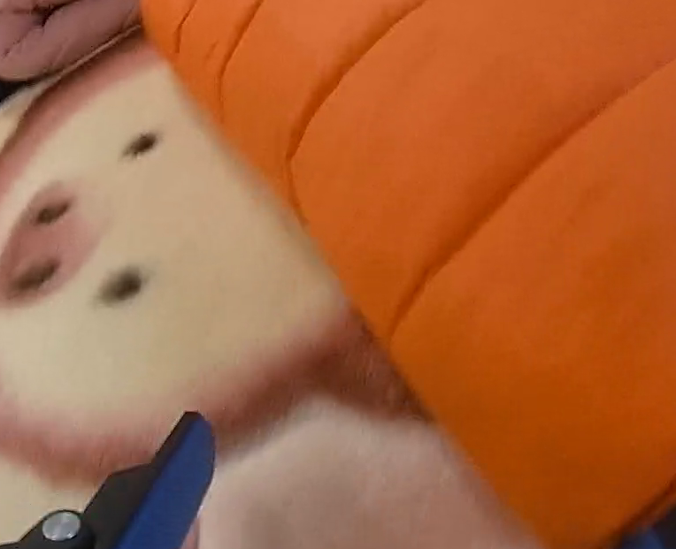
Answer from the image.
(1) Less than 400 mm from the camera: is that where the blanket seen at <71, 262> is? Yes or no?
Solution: Yes.
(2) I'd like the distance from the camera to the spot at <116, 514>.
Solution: Estimated at 76 mm.
